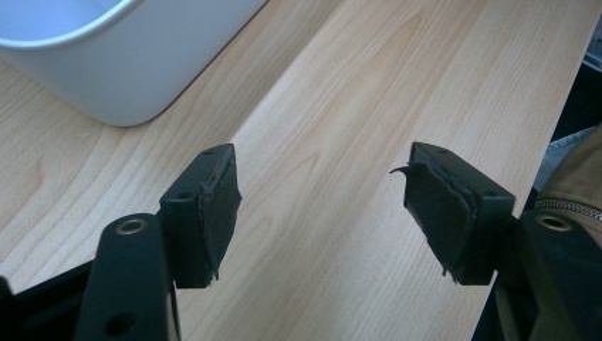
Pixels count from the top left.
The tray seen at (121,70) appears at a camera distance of 6 inches.
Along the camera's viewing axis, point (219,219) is 3 inches out.
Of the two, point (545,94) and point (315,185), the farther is point (545,94).
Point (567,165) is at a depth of 11 inches.
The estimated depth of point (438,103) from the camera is 8 inches.
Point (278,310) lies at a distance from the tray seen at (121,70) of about 6 inches.
